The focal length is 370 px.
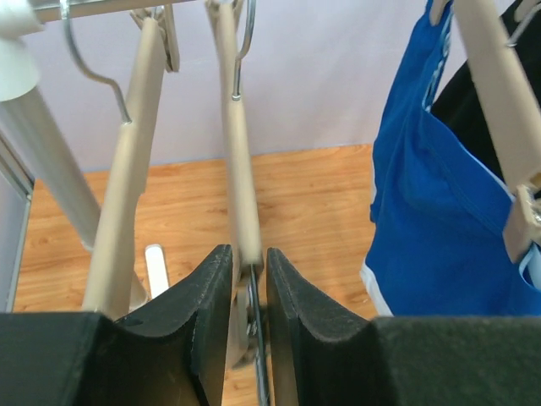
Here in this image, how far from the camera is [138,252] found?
0.64 m

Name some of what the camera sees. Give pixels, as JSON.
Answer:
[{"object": "bare beige wooden hanger", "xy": [239, 169]}]

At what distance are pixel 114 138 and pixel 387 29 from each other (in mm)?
521

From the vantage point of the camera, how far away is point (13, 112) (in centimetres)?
14.9

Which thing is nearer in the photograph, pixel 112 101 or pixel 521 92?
pixel 521 92

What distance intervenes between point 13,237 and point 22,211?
0.198 ft

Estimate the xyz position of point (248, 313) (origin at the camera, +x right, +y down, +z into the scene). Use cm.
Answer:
(-0.9, 4.1, 13.5)

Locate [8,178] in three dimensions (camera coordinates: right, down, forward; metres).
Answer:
(-0.490, -0.045, 0.643)

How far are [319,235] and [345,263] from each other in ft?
0.23

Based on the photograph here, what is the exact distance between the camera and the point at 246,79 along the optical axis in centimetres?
63.3

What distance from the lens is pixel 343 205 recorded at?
2.432 feet

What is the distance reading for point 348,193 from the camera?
76.1cm

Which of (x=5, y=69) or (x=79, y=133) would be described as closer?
(x=5, y=69)

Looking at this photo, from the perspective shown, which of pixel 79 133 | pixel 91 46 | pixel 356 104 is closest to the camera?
pixel 91 46

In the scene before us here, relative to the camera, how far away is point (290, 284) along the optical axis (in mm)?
101

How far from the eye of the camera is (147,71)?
19.9cm

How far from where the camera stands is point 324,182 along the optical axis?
0.77 metres

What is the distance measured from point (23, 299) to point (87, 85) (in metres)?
0.37
